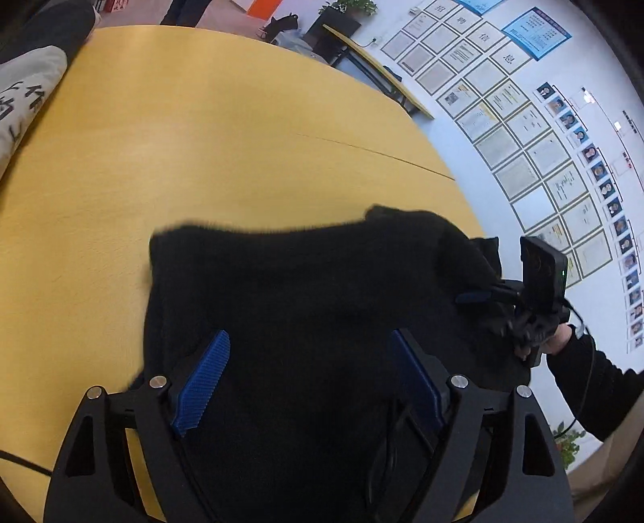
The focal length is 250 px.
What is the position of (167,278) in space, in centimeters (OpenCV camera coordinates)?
(-8.0, 0.6, 12.1)

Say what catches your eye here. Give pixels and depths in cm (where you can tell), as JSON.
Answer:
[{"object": "yellow table", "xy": [201, 133], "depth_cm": 18.7}, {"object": "black knit garment", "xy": [306, 290]}]

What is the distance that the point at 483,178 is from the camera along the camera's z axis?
1.29 m

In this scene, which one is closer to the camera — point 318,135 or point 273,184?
point 273,184

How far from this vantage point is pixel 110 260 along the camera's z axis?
110mm

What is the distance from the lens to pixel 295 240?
17.5 cm

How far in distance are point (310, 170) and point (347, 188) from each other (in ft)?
0.17

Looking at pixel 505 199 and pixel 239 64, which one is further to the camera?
pixel 505 199

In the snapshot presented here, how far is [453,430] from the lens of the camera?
4.7 centimetres

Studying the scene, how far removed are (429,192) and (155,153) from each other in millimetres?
492

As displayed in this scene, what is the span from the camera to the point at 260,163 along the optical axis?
0.21 meters

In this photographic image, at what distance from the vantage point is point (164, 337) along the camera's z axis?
10.9 cm

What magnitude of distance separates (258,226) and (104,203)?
117mm

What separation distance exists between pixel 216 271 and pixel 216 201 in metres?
0.06

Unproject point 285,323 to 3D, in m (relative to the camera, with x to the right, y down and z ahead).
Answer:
(-0.017, 0.035, 0.153)

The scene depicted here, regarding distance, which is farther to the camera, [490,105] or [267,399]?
[490,105]

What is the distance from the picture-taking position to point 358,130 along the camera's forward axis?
1.262ft

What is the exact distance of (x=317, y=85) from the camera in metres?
0.40
